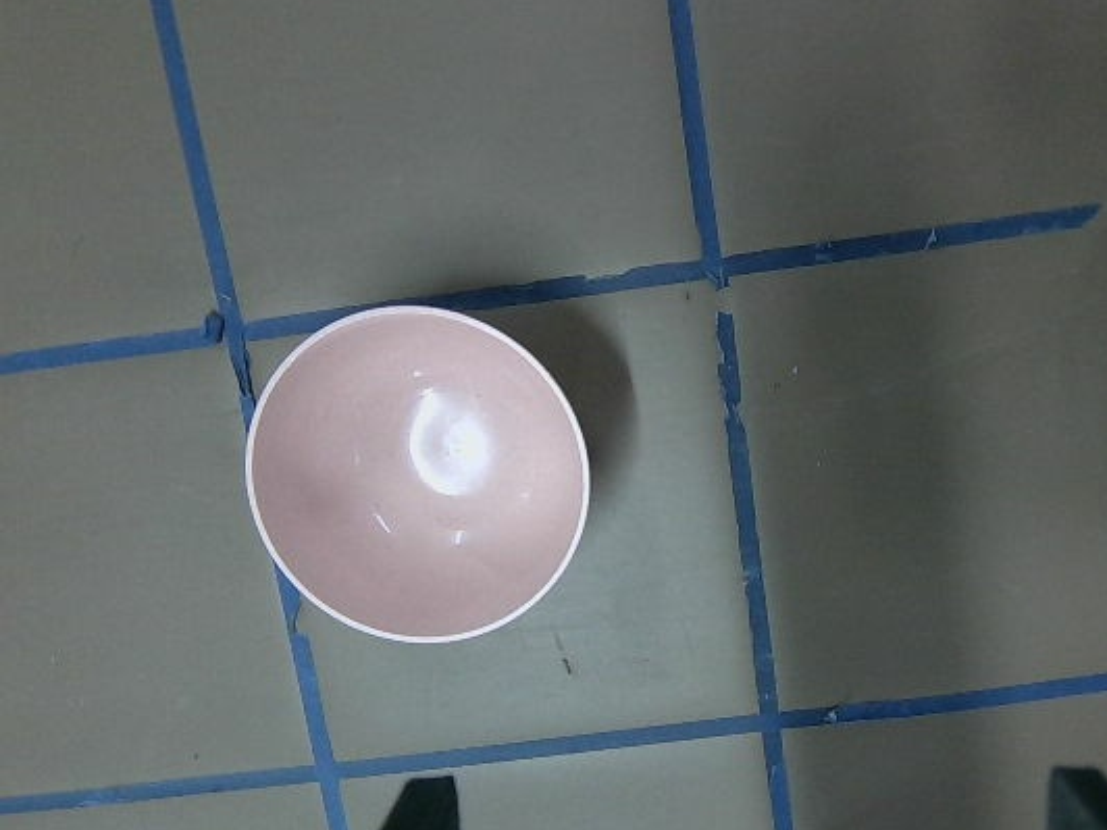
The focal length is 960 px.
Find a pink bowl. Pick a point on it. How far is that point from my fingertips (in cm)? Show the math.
Where the fingertips would meet: pixel (746, 797), depth ≈ 16.0 cm
Pink bowl: pixel (419, 454), depth ≈ 47.5 cm
Ahead = object depth − fingertip depth = 47.5 − 16.0 = 31.5 cm
Right of the fingertips ≈ -13.8 cm
Down from the fingertips ≈ -5.5 cm
Distance = √(ahead² + right² + down²) = √(31.5² + (-13.8)² + (-5.5)²) = 34.8 cm
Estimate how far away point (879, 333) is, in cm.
46.9
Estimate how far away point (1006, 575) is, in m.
0.49
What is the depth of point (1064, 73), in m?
0.45
